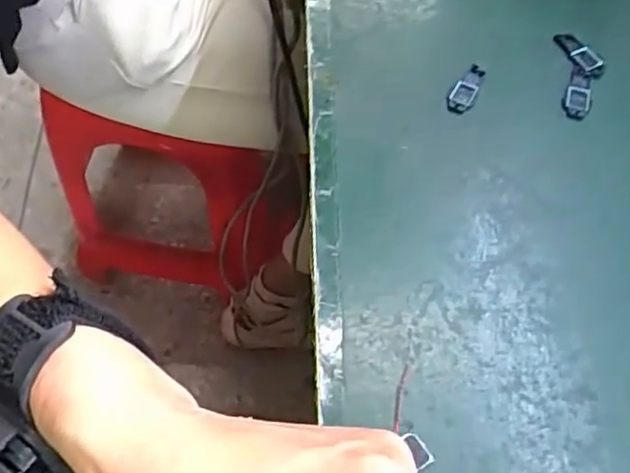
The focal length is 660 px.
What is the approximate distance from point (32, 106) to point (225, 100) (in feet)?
2.527

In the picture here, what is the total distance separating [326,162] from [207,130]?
37.6 centimetres

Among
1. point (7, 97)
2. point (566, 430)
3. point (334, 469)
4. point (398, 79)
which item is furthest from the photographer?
point (7, 97)

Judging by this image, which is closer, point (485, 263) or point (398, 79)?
point (485, 263)

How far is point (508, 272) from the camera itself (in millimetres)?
349

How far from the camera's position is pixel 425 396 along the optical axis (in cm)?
31.4

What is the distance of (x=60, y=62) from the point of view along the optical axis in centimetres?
65.8

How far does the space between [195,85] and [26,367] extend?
1.604 ft

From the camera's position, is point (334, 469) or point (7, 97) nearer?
point (334, 469)

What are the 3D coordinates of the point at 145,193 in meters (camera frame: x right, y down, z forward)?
(-0.311, -0.079, 1.207)

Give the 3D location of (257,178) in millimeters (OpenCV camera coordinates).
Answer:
(-71, -72, 810)

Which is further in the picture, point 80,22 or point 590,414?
point 80,22

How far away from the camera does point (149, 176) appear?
3.965 ft

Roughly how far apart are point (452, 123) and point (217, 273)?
0.629 m

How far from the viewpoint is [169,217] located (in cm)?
119.4

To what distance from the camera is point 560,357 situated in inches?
12.77

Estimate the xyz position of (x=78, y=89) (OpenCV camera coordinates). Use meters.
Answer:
(-0.249, -0.154, 0.691)

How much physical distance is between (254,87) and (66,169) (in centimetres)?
37.4

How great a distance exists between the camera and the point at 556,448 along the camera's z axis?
304mm

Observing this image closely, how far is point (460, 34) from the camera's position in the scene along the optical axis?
0.434 meters

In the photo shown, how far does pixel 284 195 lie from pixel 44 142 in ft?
1.084

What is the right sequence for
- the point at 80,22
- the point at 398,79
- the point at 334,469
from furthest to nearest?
the point at 80,22 → the point at 398,79 → the point at 334,469

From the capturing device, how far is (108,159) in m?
1.217
